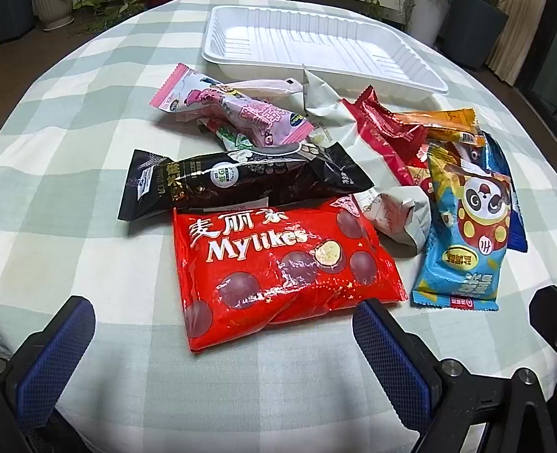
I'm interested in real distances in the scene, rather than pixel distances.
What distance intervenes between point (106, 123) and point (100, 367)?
19.6cm

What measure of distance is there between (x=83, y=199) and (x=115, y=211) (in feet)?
0.09

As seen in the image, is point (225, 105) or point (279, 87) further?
point (279, 87)

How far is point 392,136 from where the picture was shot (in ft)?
0.76

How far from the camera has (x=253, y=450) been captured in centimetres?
12.0

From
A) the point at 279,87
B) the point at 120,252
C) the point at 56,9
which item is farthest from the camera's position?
the point at 56,9

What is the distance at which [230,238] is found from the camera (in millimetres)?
157

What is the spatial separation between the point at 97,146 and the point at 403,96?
30.5cm

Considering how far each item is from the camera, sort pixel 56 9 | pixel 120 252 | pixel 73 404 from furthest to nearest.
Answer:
pixel 56 9 > pixel 120 252 > pixel 73 404

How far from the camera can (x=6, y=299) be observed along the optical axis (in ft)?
0.43

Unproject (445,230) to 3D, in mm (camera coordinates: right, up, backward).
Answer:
(108, -4, -181)

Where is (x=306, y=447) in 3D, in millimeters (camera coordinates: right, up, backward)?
(19, -107, -124)

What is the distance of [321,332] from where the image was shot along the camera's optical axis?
16.0 cm

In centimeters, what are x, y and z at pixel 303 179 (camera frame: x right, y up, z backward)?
(1.5, 2.9, -18.9)

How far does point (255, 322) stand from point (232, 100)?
0.488 feet

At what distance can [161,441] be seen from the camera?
114mm

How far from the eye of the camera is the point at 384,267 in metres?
0.17

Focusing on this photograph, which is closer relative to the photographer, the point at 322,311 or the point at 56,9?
the point at 322,311

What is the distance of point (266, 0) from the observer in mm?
476

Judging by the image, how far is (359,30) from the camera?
395mm

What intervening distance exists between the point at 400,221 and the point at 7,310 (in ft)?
0.80

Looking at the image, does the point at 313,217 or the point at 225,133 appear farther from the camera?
the point at 225,133

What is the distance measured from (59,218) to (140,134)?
0.308ft
